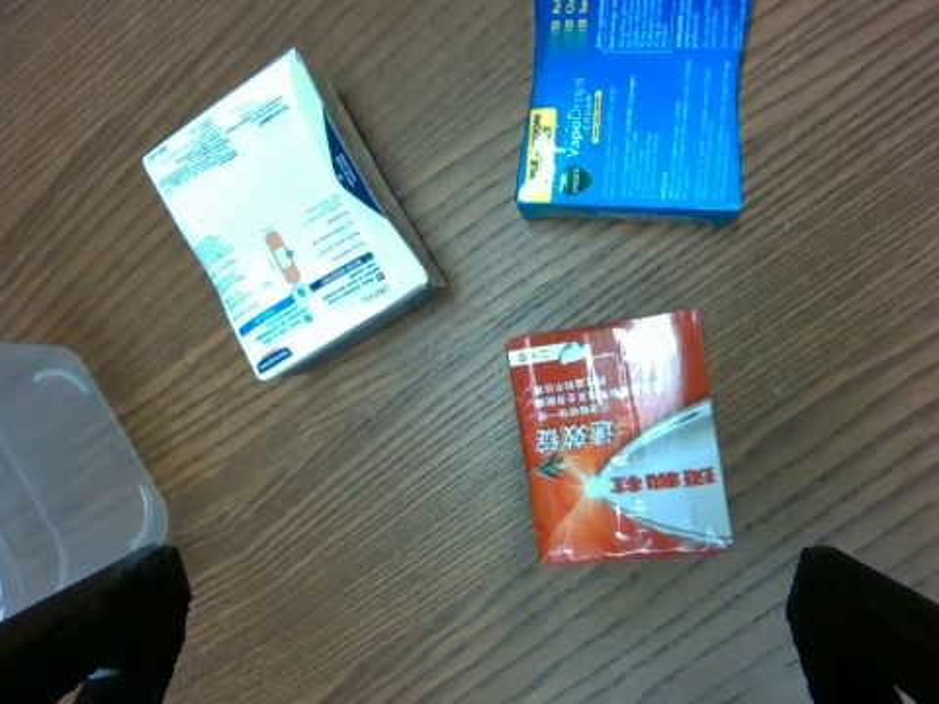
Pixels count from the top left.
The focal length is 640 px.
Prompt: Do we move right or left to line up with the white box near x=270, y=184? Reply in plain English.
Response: To center on the white box near x=270, y=184, the arm must translate left.

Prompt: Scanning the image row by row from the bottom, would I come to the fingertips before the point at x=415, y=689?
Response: No.

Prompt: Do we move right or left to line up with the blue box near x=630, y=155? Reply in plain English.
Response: To center on the blue box near x=630, y=155, the arm must translate right.

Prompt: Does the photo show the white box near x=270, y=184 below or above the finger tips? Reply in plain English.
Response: The white box near x=270, y=184 appears above the finger tips in the photo.

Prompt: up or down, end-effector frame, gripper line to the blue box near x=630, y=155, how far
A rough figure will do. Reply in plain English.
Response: In the end effector frame, the vertical misalignment between the approach axis and the blue box near x=630, y=155 is 4 centimeters up.

